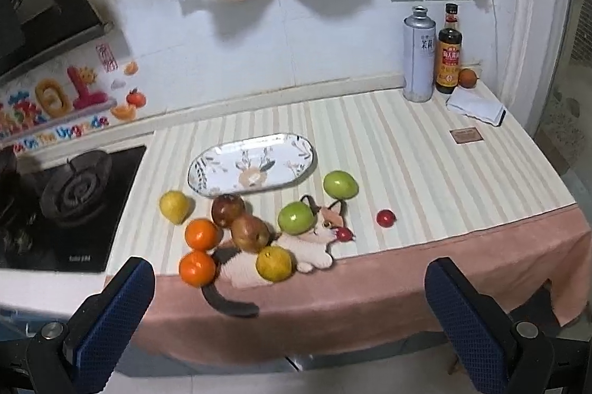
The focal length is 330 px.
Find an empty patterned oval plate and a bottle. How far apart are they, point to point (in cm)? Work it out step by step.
Empty patterned oval plate: pixel (252, 164), depth ≈ 73.4 cm
Bottle: pixel (449, 51), depth ≈ 72.9 cm
Difference across the image ≈ 57.1 cm
Depth difference = 73.4 - 72.9 = 0.5 cm
Total distance = √(difference across the image² + depth difference²) = √(57.1² + 0.5²) = 57.1 cm
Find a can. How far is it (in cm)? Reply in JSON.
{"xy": [419, 54], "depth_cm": 71.4}
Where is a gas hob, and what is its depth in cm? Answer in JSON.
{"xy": [73, 201], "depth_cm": 72.7}
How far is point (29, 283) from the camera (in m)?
0.578
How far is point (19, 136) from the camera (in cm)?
88.7
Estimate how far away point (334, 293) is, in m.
0.496
